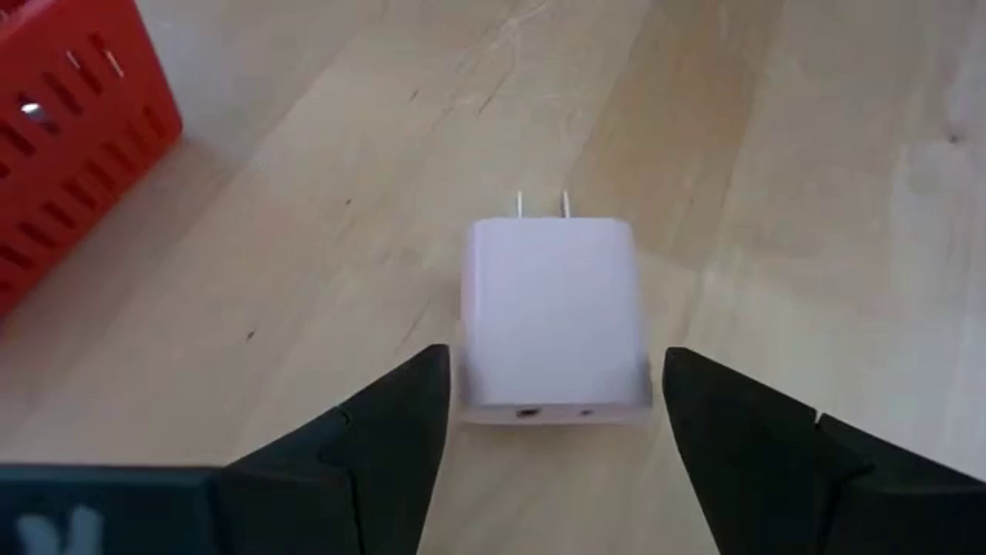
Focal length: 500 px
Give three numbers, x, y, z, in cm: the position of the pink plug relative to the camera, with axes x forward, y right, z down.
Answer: (11.1, 1.2, 0.9)
